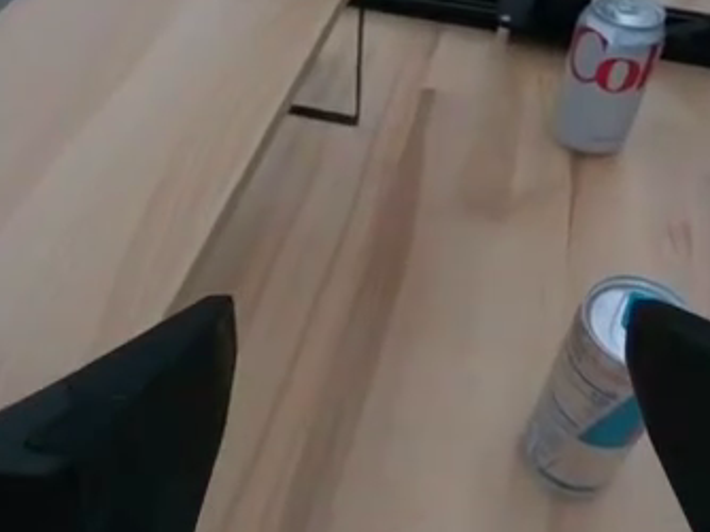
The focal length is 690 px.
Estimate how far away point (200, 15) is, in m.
0.427
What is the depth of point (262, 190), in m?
0.532
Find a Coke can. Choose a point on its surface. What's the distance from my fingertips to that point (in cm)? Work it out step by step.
Where the fingertips would meet: pixel (451, 338), depth ≈ 11.0 cm
Coke can: pixel (621, 22), depth ≈ 49.6 cm
Ahead = object depth - fingertip depth = 49.6 - 11.0 = 38.6 cm
Right of the fingertips ≈ 15.9 cm
Down from the fingertips ≈ -16.0 cm
Distance = √(ahead² + right² + down²) = √(38.6² + 15.9² + (-16.0)²) = 44.7 cm
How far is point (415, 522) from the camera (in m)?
0.367
